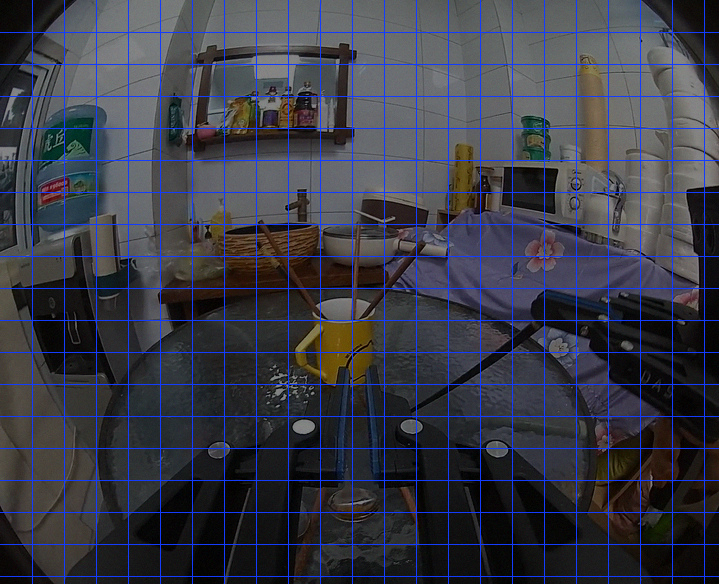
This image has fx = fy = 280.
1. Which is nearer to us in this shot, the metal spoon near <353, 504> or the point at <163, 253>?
The metal spoon near <353, 504> is closest.
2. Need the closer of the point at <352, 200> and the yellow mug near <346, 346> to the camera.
The yellow mug near <346, 346> is closer to the camera.
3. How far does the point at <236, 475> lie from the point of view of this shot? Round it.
About 6 centimetres from the camera.
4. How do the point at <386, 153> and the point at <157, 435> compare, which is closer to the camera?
The point at <157, 435> is closer.
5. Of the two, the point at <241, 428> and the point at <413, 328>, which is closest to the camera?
The point at <241, 428> is nearer the lens.
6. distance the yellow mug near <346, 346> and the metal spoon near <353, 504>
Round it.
Straight line: 20 centimetres.
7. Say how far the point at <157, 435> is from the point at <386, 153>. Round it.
About 142 centimetres, straight-line.
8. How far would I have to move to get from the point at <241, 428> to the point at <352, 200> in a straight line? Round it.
They're about 120 centimetres apart.
